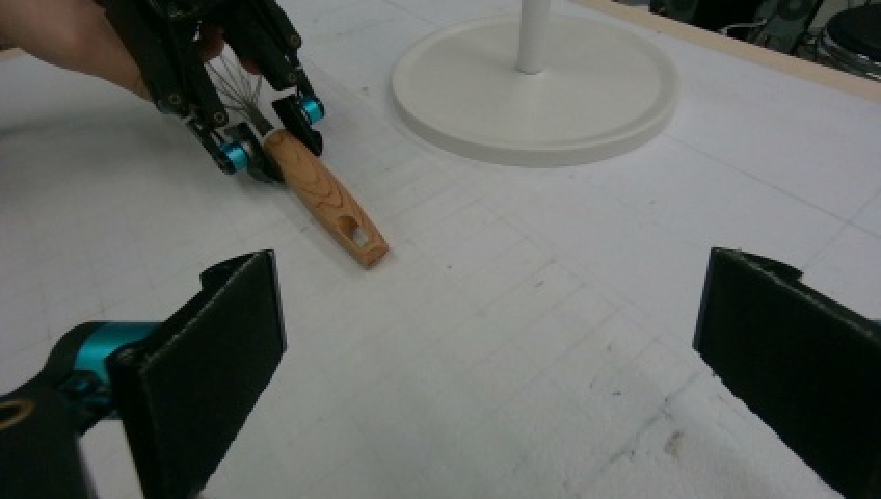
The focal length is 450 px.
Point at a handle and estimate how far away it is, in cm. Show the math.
Position in the image: (331, 204)
Edge pixels: (309, 210), (339, 184)
Size in pixels = sqrt((339 - 309)^2 + (210 - 184)^2) = 40 px
Real size ≈ 2.1 cm
Depth = focal length * real size / size in pixels = 450 * 2.1 / 40 = 23.6 cm
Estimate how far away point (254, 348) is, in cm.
7.8
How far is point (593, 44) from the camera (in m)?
0.357
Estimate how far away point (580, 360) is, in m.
0.186
